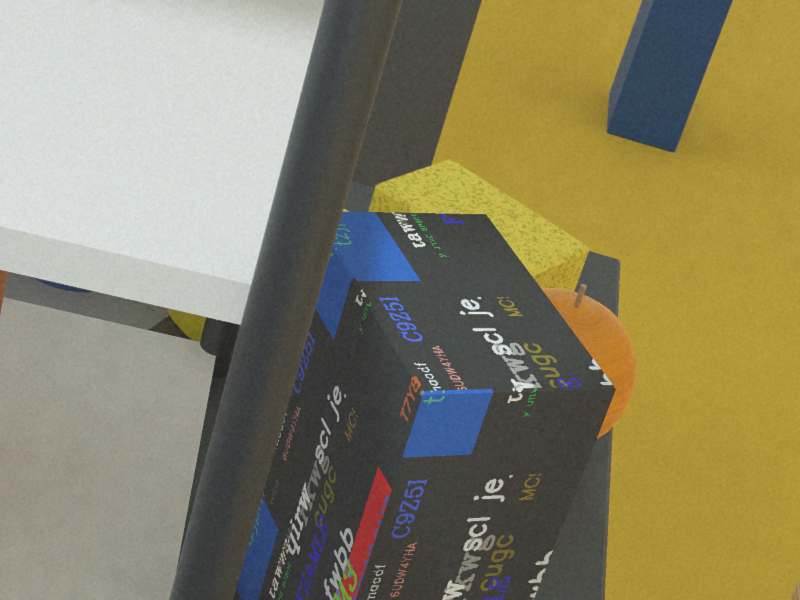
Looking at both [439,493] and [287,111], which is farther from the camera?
[439,493]

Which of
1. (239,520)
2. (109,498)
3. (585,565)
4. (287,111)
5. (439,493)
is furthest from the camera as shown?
(585,565)

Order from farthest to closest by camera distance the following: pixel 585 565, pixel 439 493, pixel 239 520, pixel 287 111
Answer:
pixel 585 565, pixel 439 493, pixel 287 111, pixel 239 520

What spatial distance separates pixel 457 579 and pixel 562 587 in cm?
14.2

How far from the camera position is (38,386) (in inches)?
28.19

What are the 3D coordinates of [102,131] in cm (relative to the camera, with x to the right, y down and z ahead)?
(-6.9, -3.9, 44.4)

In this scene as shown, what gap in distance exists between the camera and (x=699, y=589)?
88.69 inches

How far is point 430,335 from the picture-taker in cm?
55.6

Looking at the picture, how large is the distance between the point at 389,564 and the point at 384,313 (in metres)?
0.07

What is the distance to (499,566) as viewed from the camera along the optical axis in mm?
586

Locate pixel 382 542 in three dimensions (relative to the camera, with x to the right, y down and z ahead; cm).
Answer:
(-0.5, 7.1, 56.0)

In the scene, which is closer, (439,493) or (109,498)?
(439,493)

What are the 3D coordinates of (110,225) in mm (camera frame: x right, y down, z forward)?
(-62, -16, 411)

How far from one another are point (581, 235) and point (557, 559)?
7.249ft

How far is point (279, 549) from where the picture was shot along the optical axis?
622 mm

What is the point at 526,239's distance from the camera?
0.85 meters

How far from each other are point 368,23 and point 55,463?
1.162 ft

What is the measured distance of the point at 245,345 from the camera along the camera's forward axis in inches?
16.06

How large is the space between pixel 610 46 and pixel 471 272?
3.04 m

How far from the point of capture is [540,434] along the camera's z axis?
1.830ft

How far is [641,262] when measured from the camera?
2895mm

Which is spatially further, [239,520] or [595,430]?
[595,430]

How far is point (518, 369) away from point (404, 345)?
34 mm
